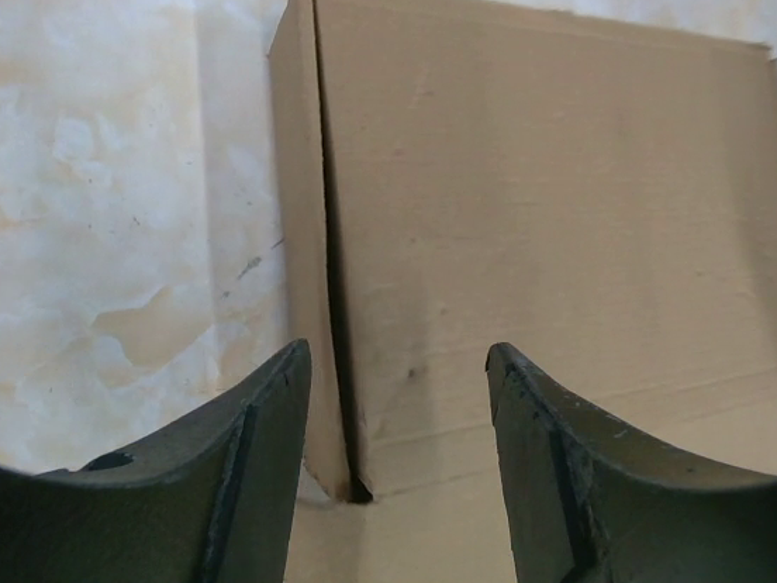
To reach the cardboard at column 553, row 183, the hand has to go right.
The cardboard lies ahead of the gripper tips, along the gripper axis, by 97mm.
